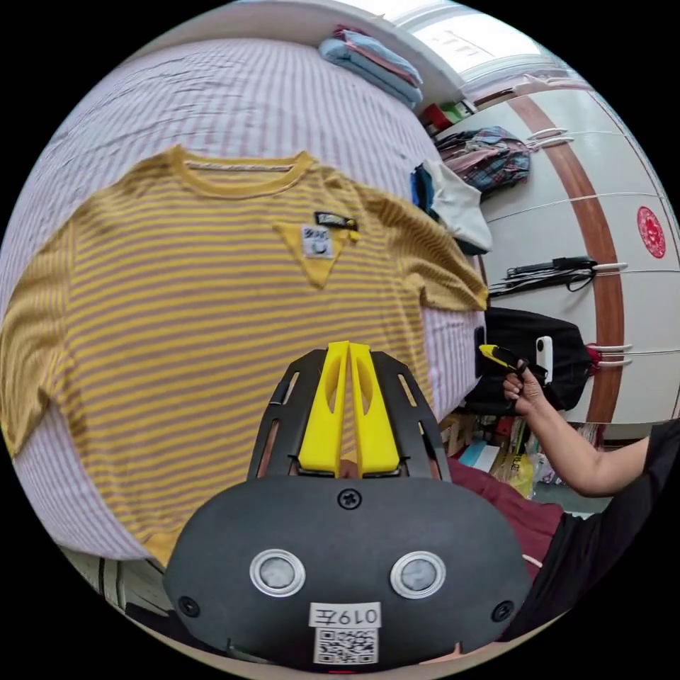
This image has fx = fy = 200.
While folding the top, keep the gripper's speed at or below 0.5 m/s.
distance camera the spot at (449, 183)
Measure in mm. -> ~342 millimetres
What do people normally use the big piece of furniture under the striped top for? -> Sleeping or resting
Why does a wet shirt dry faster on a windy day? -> Wind carries away the moist air near the fabric, so water evaporates more quickly.
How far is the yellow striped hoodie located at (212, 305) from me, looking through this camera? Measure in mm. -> ~174 millimetres
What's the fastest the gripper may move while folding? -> 0.5 m/s
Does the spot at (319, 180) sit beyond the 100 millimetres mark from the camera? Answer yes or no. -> yes
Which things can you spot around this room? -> There is a striped top, a bed, folded fabric, white cupboard doors with clothes hanging from the handles, a gripper and a person's arm.
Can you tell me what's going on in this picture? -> A black and yellow gripper is held in front of a yellow striped long-sleeved top spread out on a bed, with a person's arm and white cupboards to the right.
